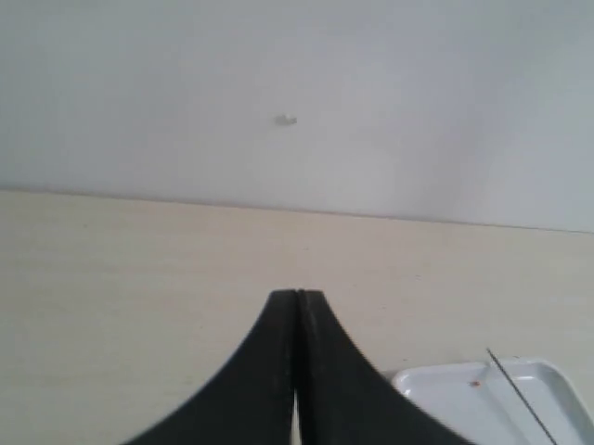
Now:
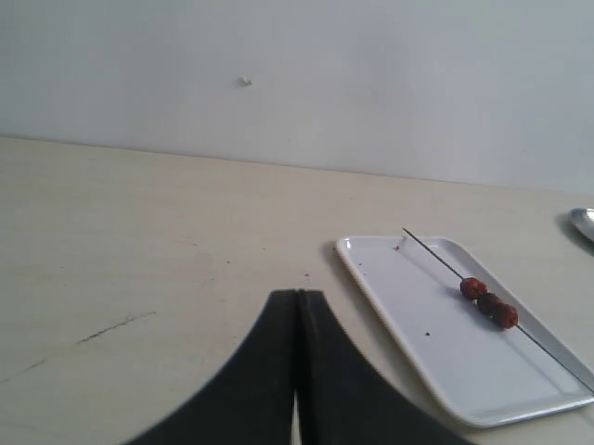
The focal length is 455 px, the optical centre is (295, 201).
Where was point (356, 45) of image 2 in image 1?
[451, 73]
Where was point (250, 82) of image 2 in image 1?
[293, 121]
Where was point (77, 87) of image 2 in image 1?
[56, 129]
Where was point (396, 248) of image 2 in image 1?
[475, 385]
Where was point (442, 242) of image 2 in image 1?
[540, 370]
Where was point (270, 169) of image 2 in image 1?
[313, 222]
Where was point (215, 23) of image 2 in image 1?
[245, 47]
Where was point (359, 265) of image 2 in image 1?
hidden
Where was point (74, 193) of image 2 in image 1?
[45, 296]
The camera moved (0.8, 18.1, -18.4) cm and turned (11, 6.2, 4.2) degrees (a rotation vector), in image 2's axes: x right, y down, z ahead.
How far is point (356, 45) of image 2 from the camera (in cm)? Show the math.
Match in image 1: (451, 73)
Lens distortion: small
Corrected for the turn = (451, 73) rotated by (-11, -6.2, -4.2) degrees = (387, 157)
Disparity in y = 157 - 45 = 112 px
Pixels from centre = 157 - 201 = -44 px
Depth = (focal length · move down - pixels from centre · move ahead) / disparity = (455 · 18.1 - (-44) · (-18.4)) / 112 = (8235.5 - 809.6) / 112 = 7425.9 / 112 = 66.3 cm
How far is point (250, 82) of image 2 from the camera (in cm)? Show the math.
Match in image 1: (293, 121)
Lens distortion: small
Corrected for the turn = (293, 121) rotated by (-11, -6.2, -4.2) degrees = (241, 211)
Disparity in y = 211 - 82 = 129 px
Pixels from centre = 211 - 201 = 10 px
Depth = (focal length · move down - pixels from centre · move ahead) / disparity = (455 · 18.1 - 10 · (-18.4)) / 129 = (8235.5 - (-184)) / 129 = 8419.5 / 129 = 65.3 cm
